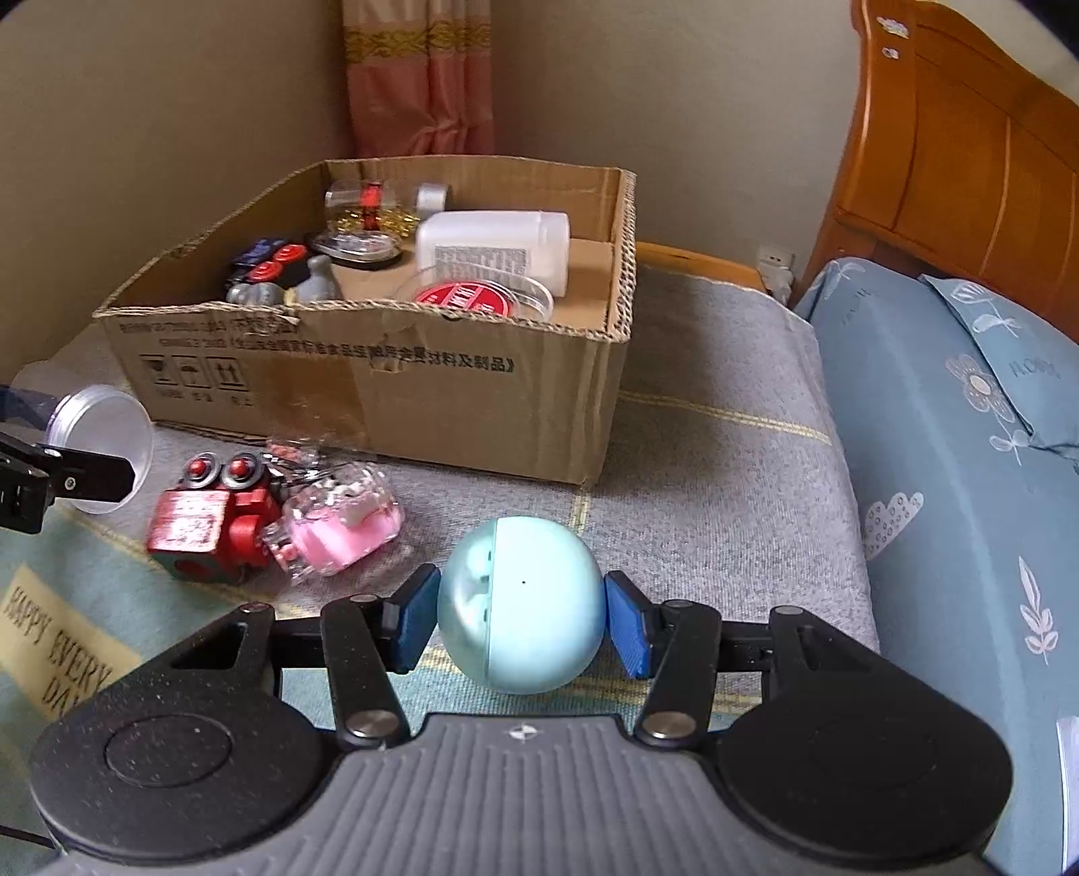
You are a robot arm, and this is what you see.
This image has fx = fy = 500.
Comparing the white container at [514, 241] with the box, the nearer to the camera is the box.
The width across the pale blue ball works out to four centimetres.
Between the red toy car and the pale blue ball, the one lying at greater depth is the red toy car.
